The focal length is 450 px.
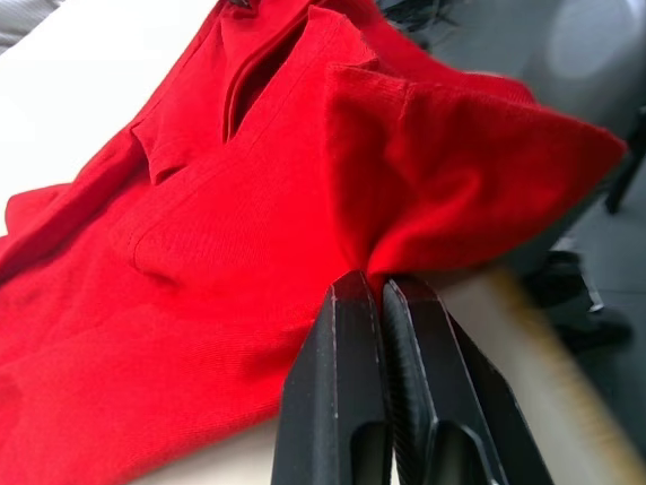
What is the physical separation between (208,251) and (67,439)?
0.258ft

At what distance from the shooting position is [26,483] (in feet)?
0.478

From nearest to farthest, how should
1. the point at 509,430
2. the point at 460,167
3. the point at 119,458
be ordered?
the point at 509,430 → the point at 460,167 → the point at 119,458

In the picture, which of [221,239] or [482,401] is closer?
[482,401]

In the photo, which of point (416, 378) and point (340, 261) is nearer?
point (416, 378)

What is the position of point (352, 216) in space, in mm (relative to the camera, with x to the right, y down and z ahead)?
(6, -6, 95)

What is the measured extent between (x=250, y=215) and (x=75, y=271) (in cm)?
12.9

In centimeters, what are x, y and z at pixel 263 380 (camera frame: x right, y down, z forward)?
(-1.4, 3.4, 10.8)

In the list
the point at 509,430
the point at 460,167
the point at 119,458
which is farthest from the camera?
the point at 119,458

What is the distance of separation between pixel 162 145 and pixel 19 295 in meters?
0.108

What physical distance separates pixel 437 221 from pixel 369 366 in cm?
4.2

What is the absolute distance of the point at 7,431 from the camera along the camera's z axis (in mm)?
163

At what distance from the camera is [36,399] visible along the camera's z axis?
6.33 inches

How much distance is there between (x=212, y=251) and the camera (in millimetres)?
132

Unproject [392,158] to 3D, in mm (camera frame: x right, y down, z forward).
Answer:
(14, -17, 91)

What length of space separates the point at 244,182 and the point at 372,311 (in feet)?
0.265

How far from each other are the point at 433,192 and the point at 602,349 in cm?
84.0

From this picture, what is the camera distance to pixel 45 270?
226mm

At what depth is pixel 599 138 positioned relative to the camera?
0.086 m

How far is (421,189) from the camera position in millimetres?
92

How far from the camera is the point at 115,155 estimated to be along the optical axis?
9.40 inches

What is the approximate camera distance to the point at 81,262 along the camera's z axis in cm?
21.5
